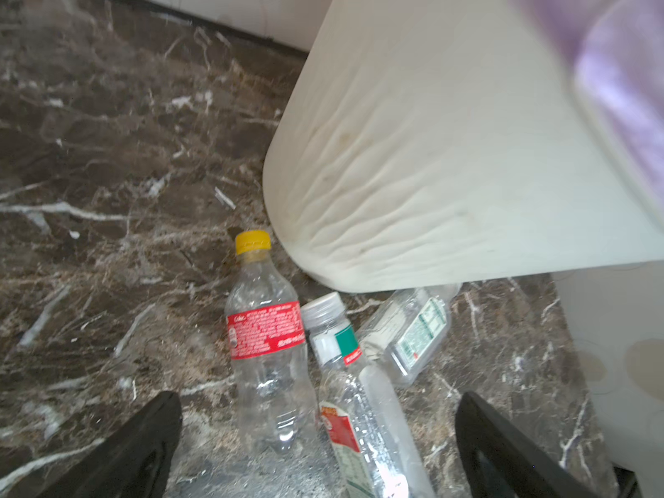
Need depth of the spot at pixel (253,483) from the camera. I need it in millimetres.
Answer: 227 millimetres
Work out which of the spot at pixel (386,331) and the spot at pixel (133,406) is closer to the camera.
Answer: the spot at pixel (133,406)
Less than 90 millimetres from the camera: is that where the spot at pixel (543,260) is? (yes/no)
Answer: no
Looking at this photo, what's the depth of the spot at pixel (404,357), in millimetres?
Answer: 263 millimetres
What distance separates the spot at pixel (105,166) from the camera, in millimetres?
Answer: 223 millimetres
